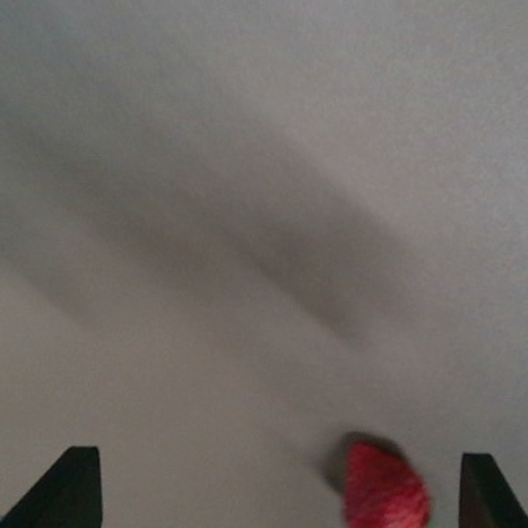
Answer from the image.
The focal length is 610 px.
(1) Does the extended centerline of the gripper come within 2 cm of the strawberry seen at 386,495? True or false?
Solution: false
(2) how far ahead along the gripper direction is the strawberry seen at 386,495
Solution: 42 mm
